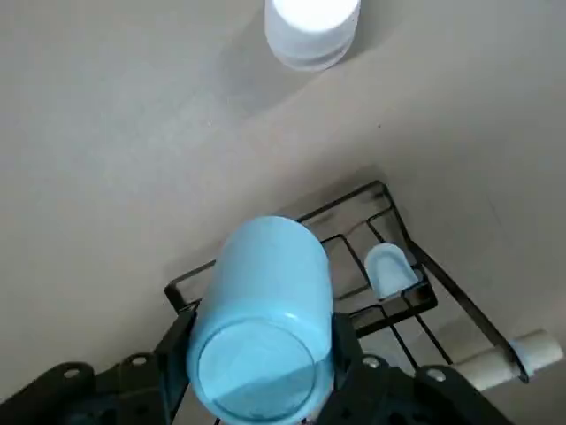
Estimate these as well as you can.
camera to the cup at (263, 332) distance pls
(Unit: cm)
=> 11.5 centimetres, roughly.
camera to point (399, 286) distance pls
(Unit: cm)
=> 16.1 centimetres, roughly.
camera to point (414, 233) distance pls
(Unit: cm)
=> 31.8 centimetres, roughly.
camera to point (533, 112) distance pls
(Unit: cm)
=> 29.1 centimetres, roughly.
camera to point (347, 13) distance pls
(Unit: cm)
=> 20.4 centimetres, roughly.
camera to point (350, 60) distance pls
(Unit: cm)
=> 28.6 centimetres, roughly.
